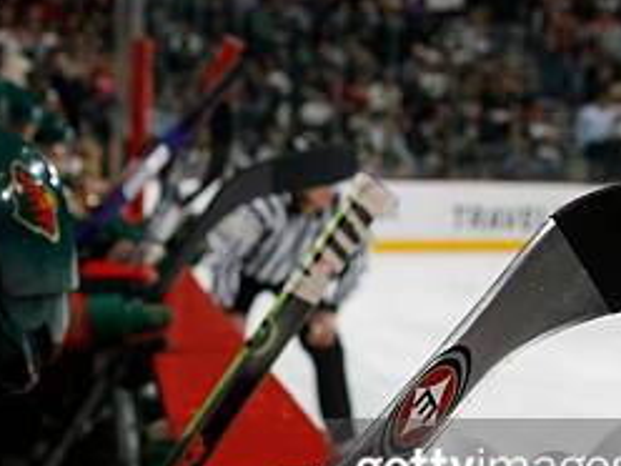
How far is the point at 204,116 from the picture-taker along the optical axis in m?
4.70

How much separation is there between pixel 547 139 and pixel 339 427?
9.33m

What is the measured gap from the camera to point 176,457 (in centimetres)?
186

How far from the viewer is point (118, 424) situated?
3.00 m

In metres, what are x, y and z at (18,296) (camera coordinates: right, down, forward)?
(-0.36, 0.08, 1.78)

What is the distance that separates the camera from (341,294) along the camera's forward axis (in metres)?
4.03

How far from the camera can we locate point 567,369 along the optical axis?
2582 mm

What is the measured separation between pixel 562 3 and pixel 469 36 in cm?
347

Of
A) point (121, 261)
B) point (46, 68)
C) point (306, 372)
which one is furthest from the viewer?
point (46, 68)

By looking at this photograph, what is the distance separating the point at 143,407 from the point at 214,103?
184 cm

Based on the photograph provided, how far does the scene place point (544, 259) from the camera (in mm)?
864

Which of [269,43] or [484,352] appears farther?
[269,43]

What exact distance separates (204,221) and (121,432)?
553mm

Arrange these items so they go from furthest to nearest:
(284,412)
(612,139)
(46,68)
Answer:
(612,139) > (46,68) > (284,412)

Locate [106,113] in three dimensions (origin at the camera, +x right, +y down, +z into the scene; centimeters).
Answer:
(-96, -56, 680)

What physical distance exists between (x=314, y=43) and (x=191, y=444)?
361 inches

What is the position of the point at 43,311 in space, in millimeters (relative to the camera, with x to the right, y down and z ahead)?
(-342, 101, 1838)

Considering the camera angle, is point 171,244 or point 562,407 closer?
point 562,407

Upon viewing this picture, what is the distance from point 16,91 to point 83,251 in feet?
1.57

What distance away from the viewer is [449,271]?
747cm

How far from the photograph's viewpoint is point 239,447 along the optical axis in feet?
5.89

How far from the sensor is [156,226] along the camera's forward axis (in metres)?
4.17

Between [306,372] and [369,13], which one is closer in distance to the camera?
[306,372]
